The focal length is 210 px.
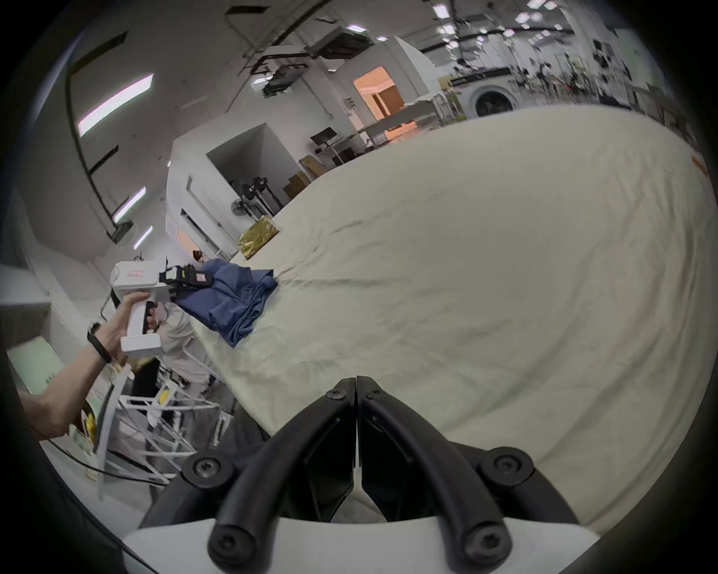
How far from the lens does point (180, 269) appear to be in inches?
13.67

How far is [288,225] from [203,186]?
4.50m

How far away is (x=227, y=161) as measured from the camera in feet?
15.13

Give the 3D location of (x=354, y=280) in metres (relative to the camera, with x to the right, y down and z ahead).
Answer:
(-0.006, -0.009, 0.261)

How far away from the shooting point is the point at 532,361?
100mm

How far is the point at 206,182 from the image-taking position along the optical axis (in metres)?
3.39

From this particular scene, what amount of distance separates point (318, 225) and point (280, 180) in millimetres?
6178

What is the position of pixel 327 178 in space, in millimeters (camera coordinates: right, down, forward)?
(-169, -588, 1037)

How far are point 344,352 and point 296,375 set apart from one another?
0.204ft

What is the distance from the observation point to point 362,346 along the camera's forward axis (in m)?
0.19

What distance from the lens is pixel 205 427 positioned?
109.8 centimetres

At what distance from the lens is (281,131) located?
437.1cm

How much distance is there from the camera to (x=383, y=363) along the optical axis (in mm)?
164

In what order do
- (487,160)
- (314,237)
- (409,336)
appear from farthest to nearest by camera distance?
(314,237) → (487,160) → (409,336)

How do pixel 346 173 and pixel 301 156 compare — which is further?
pixel 301 156

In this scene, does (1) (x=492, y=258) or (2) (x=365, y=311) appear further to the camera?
(2) (x=365, y=311)

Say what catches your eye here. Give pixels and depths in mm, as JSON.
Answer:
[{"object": "shirt", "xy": [233, 300], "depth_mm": 372}]

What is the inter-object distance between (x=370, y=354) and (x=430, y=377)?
0.06 metres
